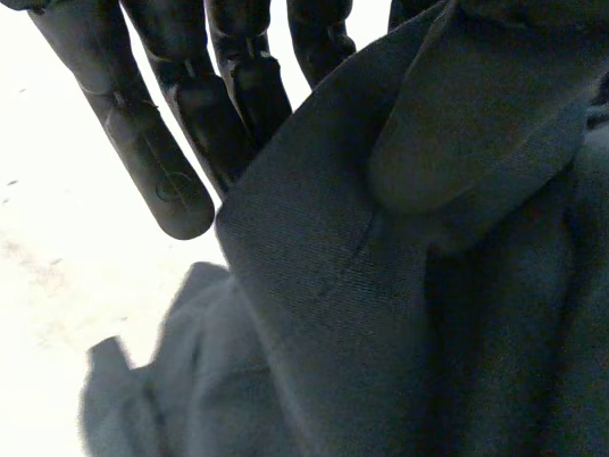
How far would I have to move to get from pixel (43,302) to pixel (33,113) in a straight line? Measure in inches.
Answer: Around 9.5in.
Judging from the image, how far is pixel (64,363) from pixel (6,142)? Measure in inches.
Answer: Around 11.0in.
Give me the direct distance from pixel (34,342) to pixel (84,292). Measure in inches.
Answer: roughly 3.0in
If I'm looking through this camera, how far away is pixel (84,292)? Measure in inches.
Answer: Roughly 21.2in.
Ranking pixel (216,246) and pixel (43,302) by distance from the camera, which comes out farther?
Answer: Pixel (216,246) is the farther one.
Checking: how far is pixel (34,342) from my camera right now? Measure in inches.
Answer: About 19.9in from the camera.
